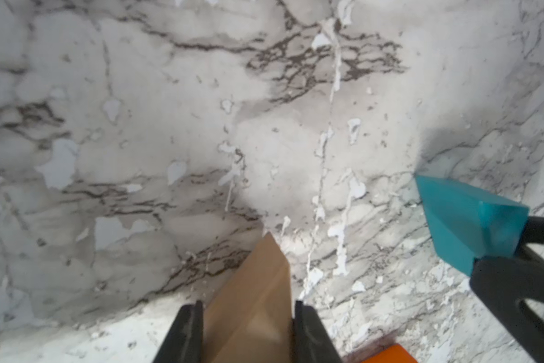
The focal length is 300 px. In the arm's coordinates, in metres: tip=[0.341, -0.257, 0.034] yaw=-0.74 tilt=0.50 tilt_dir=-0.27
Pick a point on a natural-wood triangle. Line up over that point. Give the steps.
Natural-wood triangle: at (253, 305)
Where the gripper would land: (240, 318)
Gap right in the picture ≈ -0.001 m
Gap up in the picture ≈ 0.013 m
Picture right, in the arm's axes = (cos(yaw), sin(yaw)) = (cos(-0.74), sin(-0.74)) = (0.738, -0.674)
Picture up, in the arm's axes = (-sin(yaw), cos(yaw)) = (0.674, 0.738)
Move = gap right · picture right + gap up · picture up = -0.001 · (0.738, -0.674) + 0.013 · (0.674, 0.738) = (0.008, 0.010) m
New position = tip + move = (0.341, -0.257) + (0.008, 0.010) = (0.349, -0.247) m
Distance to move = √(0.008² + 0.010²) = 0.013 m
Lined up already (within 0.02 m)? 0.013 < 0.02, so yes
